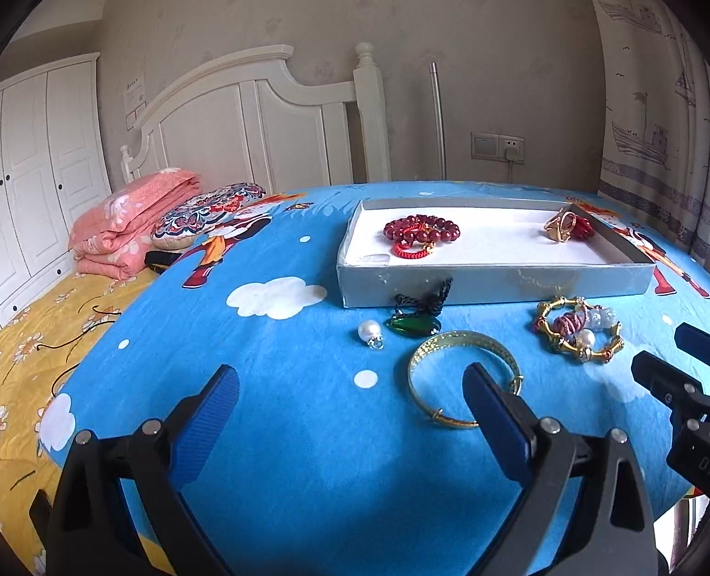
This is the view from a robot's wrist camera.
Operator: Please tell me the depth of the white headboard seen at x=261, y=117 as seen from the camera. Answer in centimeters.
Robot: ~85 centimeters.
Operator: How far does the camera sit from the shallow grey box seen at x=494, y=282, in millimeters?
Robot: ~175 millimeters.
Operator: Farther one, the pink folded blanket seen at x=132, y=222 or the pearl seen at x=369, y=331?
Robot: The pink folded blanket.
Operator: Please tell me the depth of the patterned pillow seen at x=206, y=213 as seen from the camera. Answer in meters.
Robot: ~0.63 meters.
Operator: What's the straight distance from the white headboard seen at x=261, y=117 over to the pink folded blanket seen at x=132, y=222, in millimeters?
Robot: ~599 millimeters.
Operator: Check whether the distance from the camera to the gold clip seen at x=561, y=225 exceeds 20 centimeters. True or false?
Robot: True.
